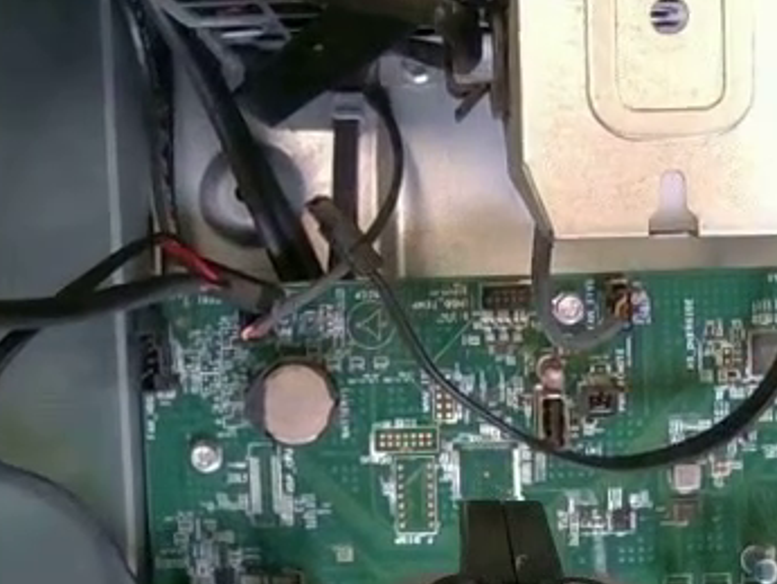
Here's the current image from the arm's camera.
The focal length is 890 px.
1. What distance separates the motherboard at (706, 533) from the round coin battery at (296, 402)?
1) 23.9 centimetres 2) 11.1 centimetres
2
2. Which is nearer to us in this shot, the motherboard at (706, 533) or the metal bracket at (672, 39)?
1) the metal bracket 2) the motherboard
1
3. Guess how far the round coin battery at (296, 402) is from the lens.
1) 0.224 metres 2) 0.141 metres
1
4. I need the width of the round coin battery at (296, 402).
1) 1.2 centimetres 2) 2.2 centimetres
2
